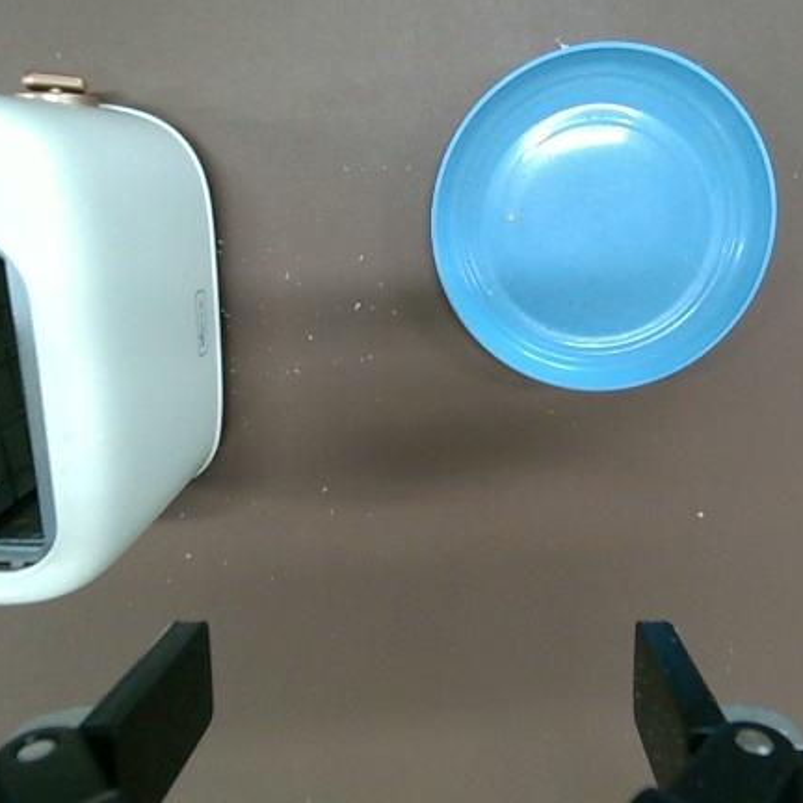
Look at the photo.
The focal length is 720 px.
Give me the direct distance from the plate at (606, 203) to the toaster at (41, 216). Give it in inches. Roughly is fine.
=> 12
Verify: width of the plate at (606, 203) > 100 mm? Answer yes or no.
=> yes
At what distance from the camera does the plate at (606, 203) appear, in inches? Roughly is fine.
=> 17
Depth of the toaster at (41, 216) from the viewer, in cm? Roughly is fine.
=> 28
